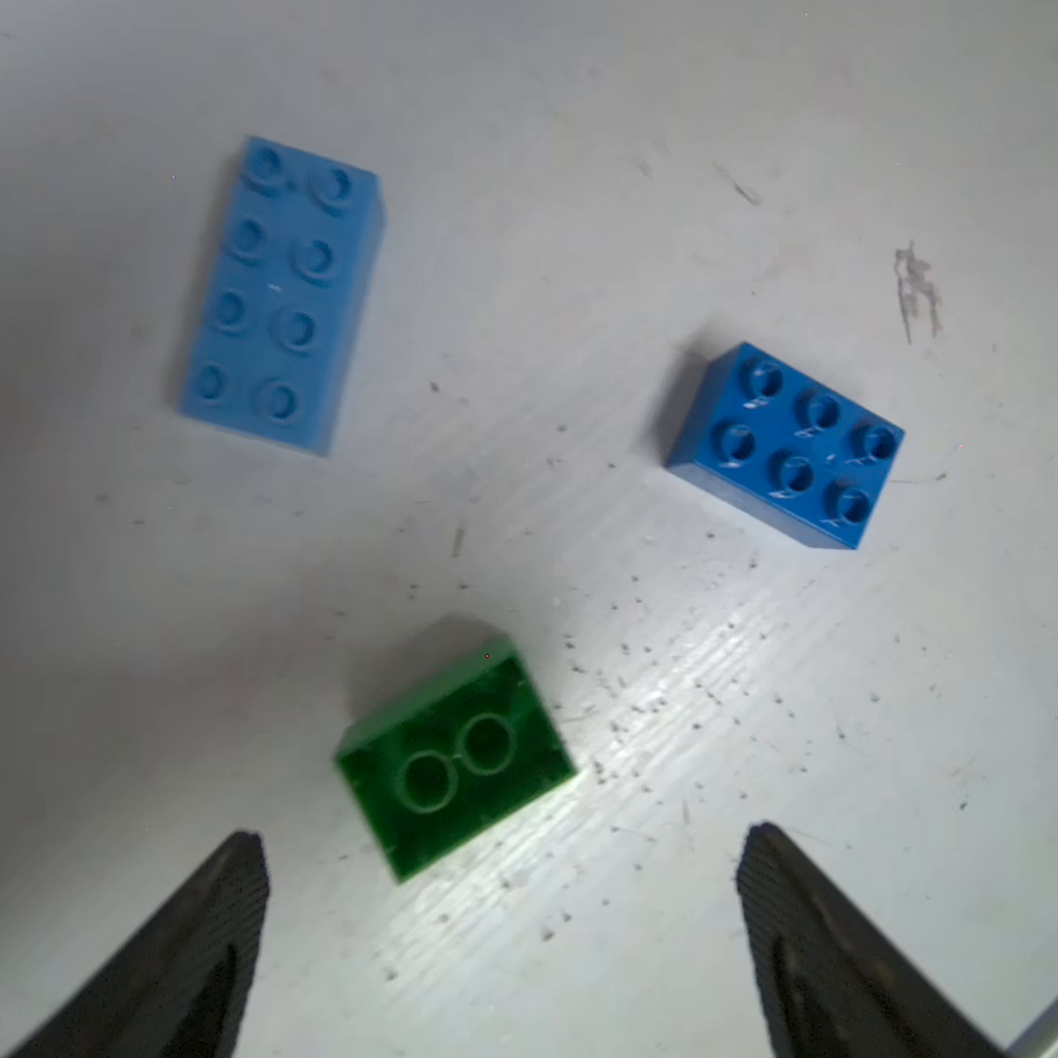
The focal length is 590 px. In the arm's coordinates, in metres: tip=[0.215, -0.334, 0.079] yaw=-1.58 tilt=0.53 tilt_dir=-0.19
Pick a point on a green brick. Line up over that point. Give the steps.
Green brick: at (458, 751)
Spot straight below the gripper: (475, 758)
Gap right in the image ~ -0.003 m
Gap up in the image ~ 0.002 m
Image right, in the arm's axes = (cos(yaw), sin(yaw)) = (cos(-1.58), sin(-1.58)) = (-0.009, -1.000)
Image up, in the arm's axes = (-sin(yaw), cos(yaw)) = (1.000, -0.009)
Move = gap right * image right + gap up * image up = -0.003 * (-0.009, -1.000) + 0.002 * (1.000, -0.009) = (0.002, 0.003) m
Goal = tip + move = (0.215, -0.334) + (0.002, 0.003) = (0.217, -0.331) m
Length of the move = sqrt(0.002**2 + 0.003**2) = 0.004 m
Already lined up (within 0.02 m)? 0.004 < 0.02, so yes
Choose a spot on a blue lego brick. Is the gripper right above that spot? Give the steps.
Blue lego brick: at (306, 211)
Spot straight below the gripper: (475, 758)
Gap right in the image ~ -0.039 m
Gap up in the image ~ 0.121 m
Image right, in the arm's axes = (cos(yaw), sin(yaw)) = (cos(-1.58), sin(-1.58)) = (-0.009, -1.000)
Image up, in the arm's axes = (-sin(yaw), cos(yaw)) = (1.000, -0.009)
Move = gap right * image right + gap up * image up = -0.039 * (-0.009, -1.000) + 0.121 * (1.000, -0.009) = (0.121, 0.038) m
Goal = tip + move = (0.215, -0.334) + (0.121, 0.038) = (0.336, -0.296) m
Length of the move = sqrt(0.121**2 + 0.038**2) = 0.127 m
Lined up (within 0.02 m)? 0.127 >= 0.02, so no
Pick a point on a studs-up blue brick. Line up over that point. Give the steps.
Studs-up blue brick: at (782, 446)
Spot straight below the gripper: (475, 758)
Gap right in the image ~ 0.077 m
Gap up in the image ~ 0.070 m
Image right, in the arm's axes = (cos(yaw), sin(yaw)) = (cos(-1.58), sin(-1.58)) = (-0.009, -1.000)
Image up, in the arm's axes = (-sin(yaw), cos(yaw)) = (1.000, -0.009)
Move = gap right * image right + gap up * image up = 0.077 * (-0.009, -1.000) + 0.070 * (1.000, -0.009) = (0.069, -0.078) m
Goal = tip + move = (0.215, -0.334) + (0.069, -0.078) = (0.284, -0.412) m
Length of the move = sqrt(0.069**2 + (-0.078)**2) = 0.104 m
Already lined up (within 0.02 m)? 0.104 >= 0.02, so no
